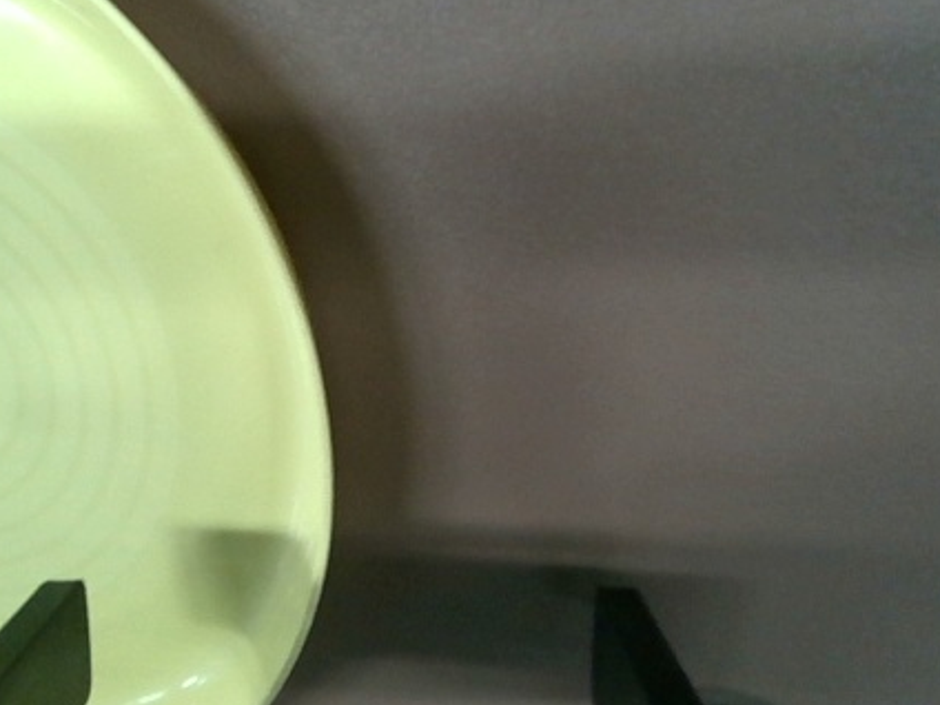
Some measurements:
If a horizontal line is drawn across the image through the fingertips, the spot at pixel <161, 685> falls below it.
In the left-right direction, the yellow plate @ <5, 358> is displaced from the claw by 2.4 in left.
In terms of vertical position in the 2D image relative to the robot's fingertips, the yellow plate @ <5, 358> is further up.
